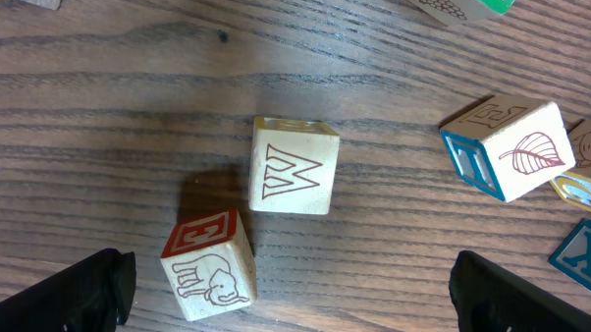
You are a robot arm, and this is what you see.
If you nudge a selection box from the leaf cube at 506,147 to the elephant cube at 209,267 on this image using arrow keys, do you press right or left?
Left.

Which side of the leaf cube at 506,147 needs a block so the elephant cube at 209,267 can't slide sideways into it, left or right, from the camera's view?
Left.

